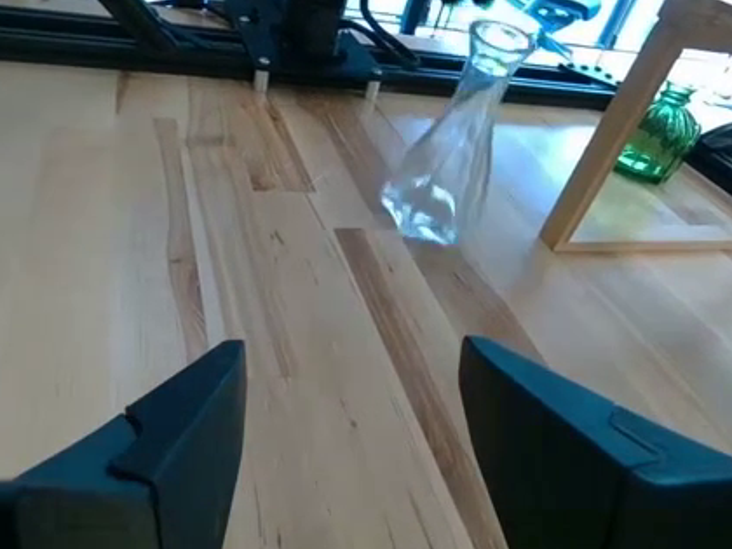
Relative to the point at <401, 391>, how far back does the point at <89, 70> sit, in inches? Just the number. 6.8
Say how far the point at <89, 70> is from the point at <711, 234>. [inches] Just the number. 20.3
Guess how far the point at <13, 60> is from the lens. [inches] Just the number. 16.7
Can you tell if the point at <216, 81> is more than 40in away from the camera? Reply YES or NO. NO
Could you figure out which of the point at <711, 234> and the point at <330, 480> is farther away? point at <711, 234>
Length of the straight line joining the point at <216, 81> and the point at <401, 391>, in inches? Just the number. 13.7
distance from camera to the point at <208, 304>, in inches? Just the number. 11.1
